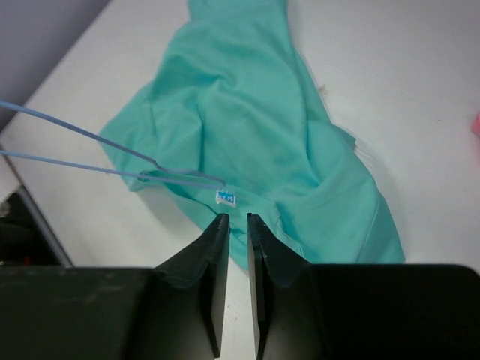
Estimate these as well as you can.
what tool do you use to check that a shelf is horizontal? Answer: A spirit level
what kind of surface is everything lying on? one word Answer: Table
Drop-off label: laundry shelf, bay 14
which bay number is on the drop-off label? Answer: Bay 14
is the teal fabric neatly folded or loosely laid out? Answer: It is loosely laid out with wrinkles.
If we only count the gripper's forward direction, how far is the t-shirt at (247, 112) from the fingertips in centimeters? Answer in JSON. Answer: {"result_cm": 24.4}
Work out how far left or right the t-shirt at (247, 112) is from the claw. Use centimeters. Answer in JSON. Count left as positive. Answer: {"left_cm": -1.2}
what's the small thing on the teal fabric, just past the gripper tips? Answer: A small white and blue tag is on the teal fabric.
